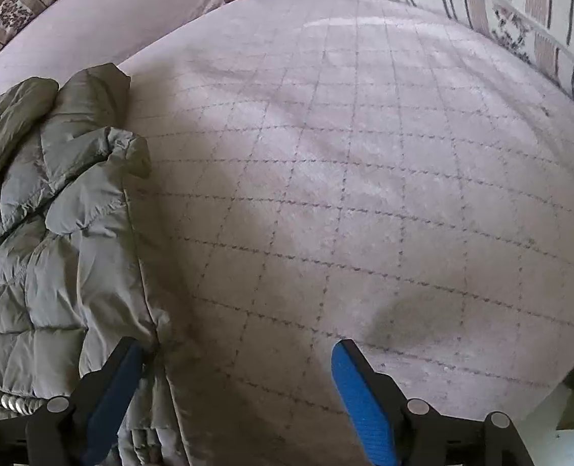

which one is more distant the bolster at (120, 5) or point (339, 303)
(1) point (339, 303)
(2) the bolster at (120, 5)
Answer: 2
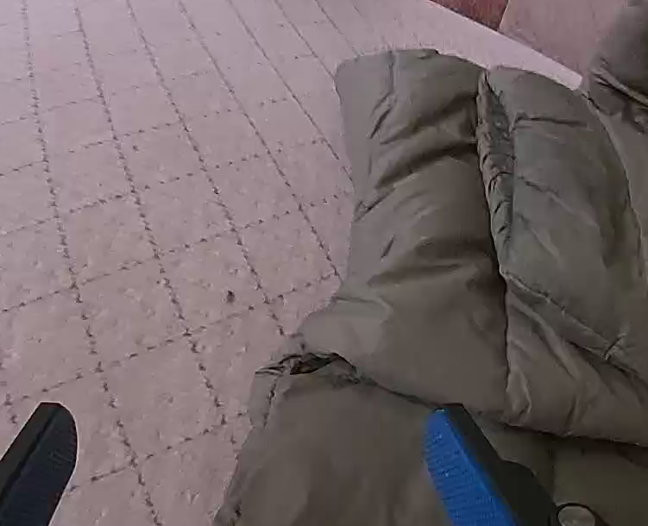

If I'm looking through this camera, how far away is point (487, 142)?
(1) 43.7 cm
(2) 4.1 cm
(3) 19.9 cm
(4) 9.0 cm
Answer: 3
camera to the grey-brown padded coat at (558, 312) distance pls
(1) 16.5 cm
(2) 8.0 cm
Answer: 1
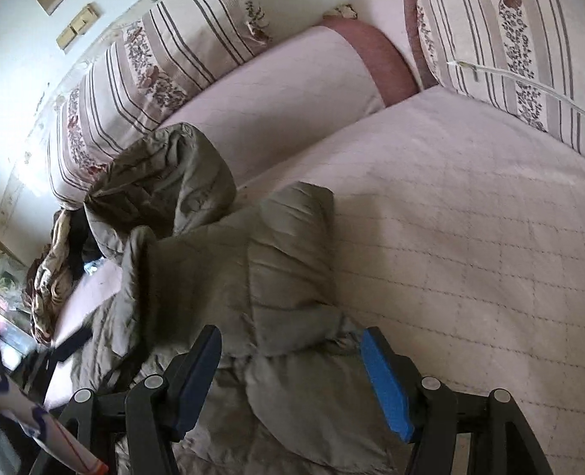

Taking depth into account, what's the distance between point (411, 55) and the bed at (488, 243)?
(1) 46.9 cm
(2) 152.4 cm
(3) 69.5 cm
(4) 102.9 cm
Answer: 1
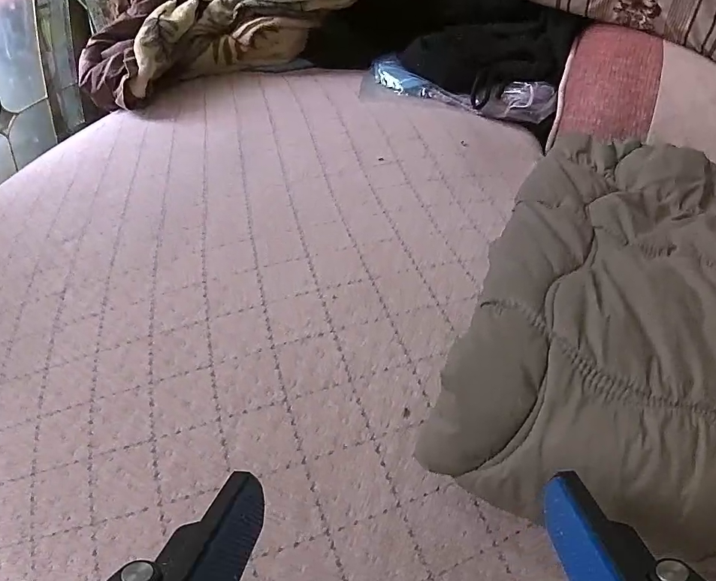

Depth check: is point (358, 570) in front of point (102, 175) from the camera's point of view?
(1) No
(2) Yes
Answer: 2
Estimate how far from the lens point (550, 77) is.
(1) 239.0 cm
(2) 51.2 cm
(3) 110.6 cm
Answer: 2
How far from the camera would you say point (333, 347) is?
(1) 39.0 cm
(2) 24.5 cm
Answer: 2
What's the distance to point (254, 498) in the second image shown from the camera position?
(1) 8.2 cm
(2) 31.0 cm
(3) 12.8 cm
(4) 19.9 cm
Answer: 3
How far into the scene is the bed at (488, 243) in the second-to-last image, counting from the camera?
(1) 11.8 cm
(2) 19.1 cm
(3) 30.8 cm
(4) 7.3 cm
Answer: 2
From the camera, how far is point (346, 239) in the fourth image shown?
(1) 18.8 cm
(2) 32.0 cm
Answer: 2
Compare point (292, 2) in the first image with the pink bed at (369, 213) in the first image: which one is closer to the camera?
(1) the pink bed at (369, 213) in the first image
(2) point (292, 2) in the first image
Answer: 1
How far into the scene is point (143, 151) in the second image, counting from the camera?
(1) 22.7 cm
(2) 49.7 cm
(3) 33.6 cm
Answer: 1
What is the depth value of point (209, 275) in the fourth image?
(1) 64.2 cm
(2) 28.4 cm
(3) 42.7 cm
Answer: 2
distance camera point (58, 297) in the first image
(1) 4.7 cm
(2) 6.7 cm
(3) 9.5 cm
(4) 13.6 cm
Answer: 4
